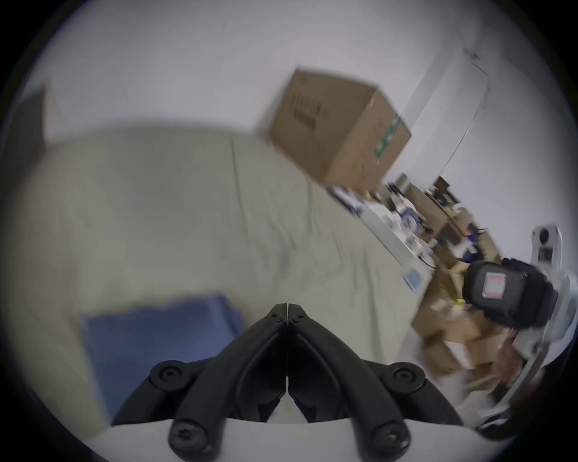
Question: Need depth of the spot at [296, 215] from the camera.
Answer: 18.3 inches

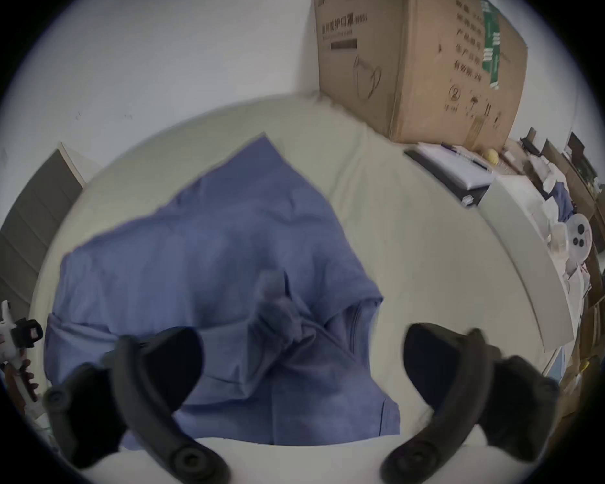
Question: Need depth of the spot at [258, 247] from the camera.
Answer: 6.7 inches

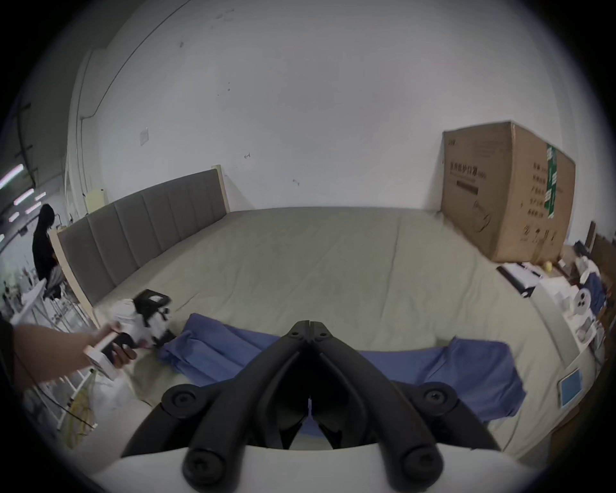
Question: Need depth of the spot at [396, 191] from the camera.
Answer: 38.4 inches

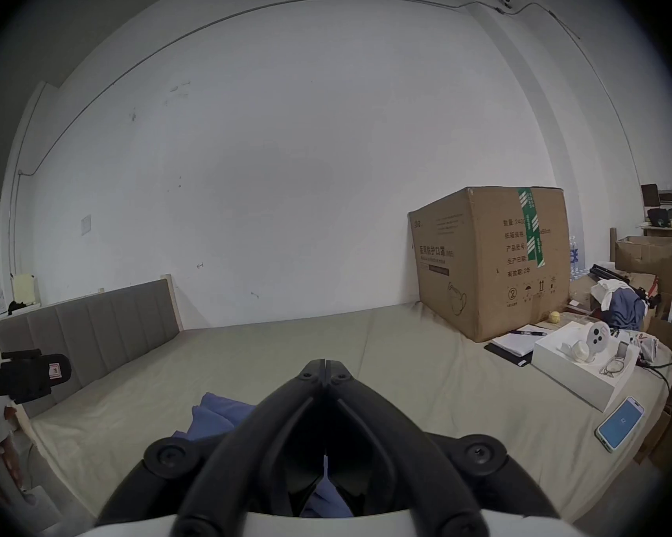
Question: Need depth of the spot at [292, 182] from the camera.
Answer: 45.7 inches

